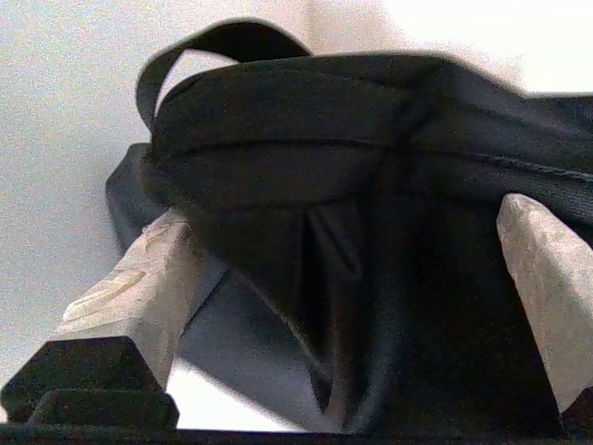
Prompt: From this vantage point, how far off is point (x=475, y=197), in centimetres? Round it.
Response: 10 cm

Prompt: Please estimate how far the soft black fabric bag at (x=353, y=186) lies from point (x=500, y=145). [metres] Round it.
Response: 0.04 m

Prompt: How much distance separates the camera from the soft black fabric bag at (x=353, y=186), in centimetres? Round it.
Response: 10 cm

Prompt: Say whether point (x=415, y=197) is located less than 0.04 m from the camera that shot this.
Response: no

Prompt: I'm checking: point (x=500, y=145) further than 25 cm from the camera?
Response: no

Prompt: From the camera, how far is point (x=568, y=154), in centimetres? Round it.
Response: 10 cm

